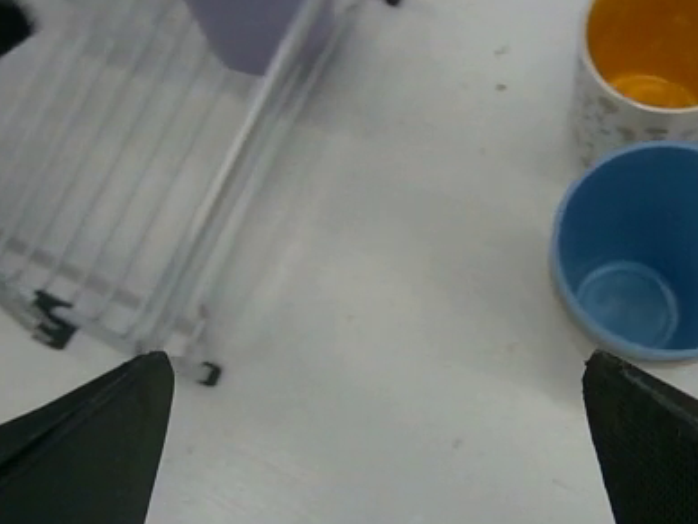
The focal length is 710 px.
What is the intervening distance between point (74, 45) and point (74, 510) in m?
0.535

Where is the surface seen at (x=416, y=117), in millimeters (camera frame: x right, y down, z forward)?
(46, -97, 478)

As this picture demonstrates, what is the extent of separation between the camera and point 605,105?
0.340 metres

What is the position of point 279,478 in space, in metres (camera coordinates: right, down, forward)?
(-0.042, 0.133, 0.437)

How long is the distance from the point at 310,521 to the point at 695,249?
0.266 meters

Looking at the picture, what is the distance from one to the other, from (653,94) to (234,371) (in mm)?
308

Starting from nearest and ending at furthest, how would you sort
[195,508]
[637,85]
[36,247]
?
1. [637,85]
2. [195,508]
3. [36,247]

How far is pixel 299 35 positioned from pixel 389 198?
0.121 meters

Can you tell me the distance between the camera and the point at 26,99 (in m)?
0.562

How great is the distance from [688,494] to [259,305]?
0.388 meters

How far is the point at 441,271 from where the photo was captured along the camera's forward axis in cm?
44.6

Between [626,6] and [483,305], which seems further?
[483,305]

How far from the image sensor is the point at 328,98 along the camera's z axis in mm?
498

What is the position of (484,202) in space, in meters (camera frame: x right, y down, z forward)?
(0.087, -0.038, 0.451)

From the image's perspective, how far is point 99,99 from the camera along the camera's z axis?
1.789ft

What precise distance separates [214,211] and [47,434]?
309 mm

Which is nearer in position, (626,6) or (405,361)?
(626,6)

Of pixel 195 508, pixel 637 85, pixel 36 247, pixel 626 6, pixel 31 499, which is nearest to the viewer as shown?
pixel 31 499

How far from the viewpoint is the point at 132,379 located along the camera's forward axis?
12.9cm

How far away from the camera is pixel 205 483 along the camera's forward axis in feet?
1.469

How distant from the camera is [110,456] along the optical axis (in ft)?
0.387

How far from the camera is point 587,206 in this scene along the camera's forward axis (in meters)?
0.307

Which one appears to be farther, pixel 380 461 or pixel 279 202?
pixel 279 202
